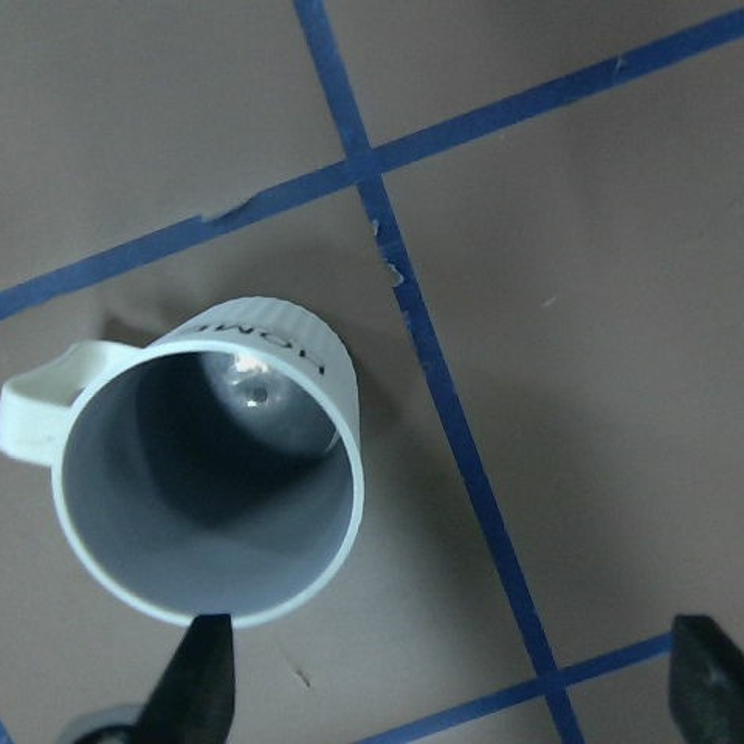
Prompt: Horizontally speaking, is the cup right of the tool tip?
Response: nope

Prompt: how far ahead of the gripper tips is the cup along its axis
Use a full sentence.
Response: Along where the gripper points, the separation between its tips and the cup is 9.6 cm.

